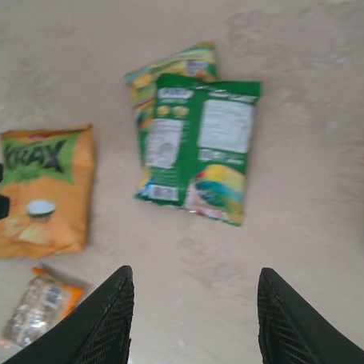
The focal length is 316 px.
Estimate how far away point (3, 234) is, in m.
0.402
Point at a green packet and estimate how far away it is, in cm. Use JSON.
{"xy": [200, 147], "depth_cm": 37.1}
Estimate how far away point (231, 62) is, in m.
0.448
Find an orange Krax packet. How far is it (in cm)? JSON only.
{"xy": [40, 191], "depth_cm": 39.6}
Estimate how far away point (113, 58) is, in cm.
49.2
